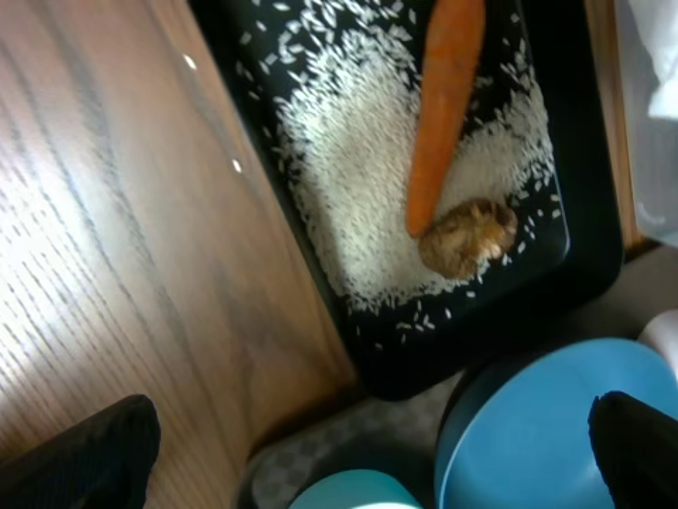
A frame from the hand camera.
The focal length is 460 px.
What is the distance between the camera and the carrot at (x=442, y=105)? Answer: The camera is 0.239 metres from the carrot at (x=442, y=105).
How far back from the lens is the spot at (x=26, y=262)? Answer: I'd say 0.242 metres.
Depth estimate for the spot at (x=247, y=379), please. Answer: Roughly 0.289 metres from the viewpoint.
